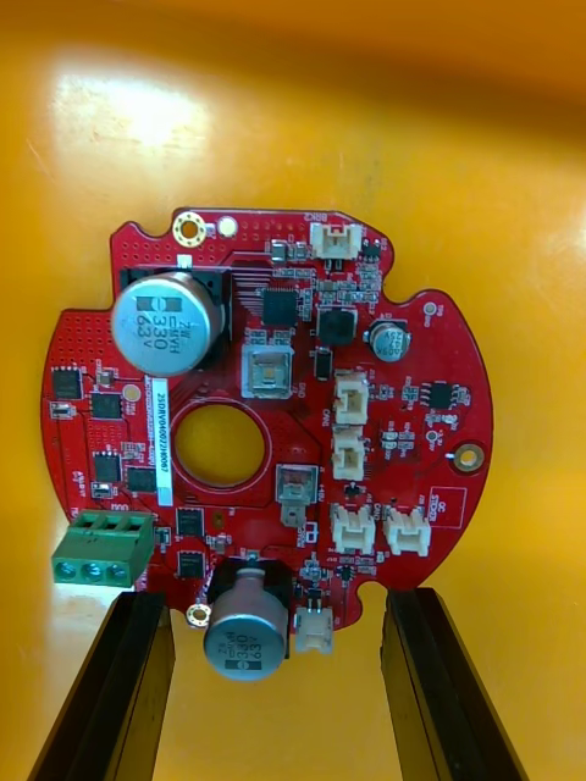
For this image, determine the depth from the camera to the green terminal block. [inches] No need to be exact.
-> 4 inches
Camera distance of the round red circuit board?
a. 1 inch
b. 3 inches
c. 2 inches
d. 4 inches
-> d
